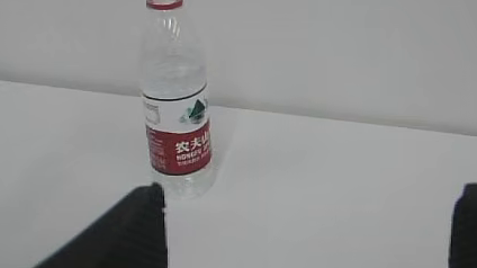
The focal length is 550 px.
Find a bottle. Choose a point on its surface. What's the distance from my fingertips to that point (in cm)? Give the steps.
Where the fingertips would meet: pixel (305, 205), depth ≈ 12.1 cm
Bottle: pixel (174, 82), depth ≈ 50.7 cm
Ahead = object depth − fingertip depth = 50.7 − 12.1 = 38.6 cm
Right of the fingertips ≈ -12.4 cm
Down from the fingertips ≈ -3.2 cm
Distance = √(ahead² + right² + down²) = √(38.6² + (-12.4)² + (-3.2)²) = 40.7 cm
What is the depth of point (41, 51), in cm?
75.1
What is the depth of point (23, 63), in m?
0.768
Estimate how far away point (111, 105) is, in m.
0.717
